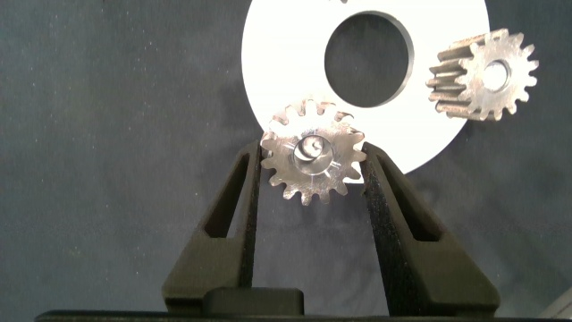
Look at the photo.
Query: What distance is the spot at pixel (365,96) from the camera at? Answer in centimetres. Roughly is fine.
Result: Roughly 17 cm from the viewpoint.
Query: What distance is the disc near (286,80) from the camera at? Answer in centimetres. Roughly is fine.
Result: Roughly 16 cm from the viewpoint.
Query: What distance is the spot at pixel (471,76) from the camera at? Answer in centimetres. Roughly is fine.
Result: Roughly 13 cm from the viewpoint.
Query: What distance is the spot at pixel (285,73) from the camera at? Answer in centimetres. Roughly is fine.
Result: Roughly 16 cm from the viewpoint.
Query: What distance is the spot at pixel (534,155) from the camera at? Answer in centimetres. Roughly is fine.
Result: Roughly 19 cm from the viewpoint.
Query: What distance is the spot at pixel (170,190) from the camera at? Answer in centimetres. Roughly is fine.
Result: Roughly 17 cm from the viewpoint.
